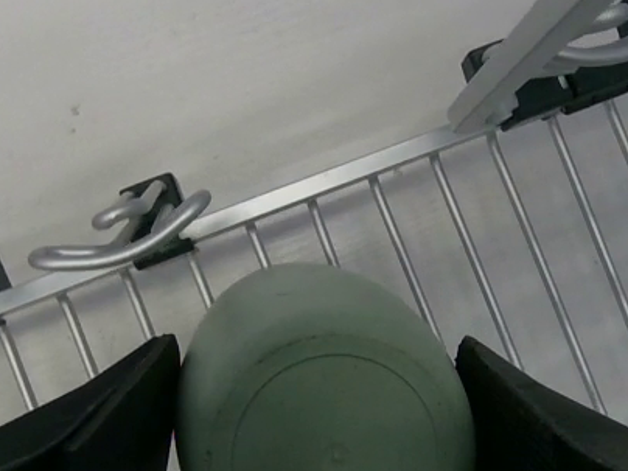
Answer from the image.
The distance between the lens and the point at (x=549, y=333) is 0.267 m.
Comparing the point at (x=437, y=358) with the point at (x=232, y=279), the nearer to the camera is the point at (x=437, y=358).
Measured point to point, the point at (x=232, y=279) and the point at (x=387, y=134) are 0.093 m apart.
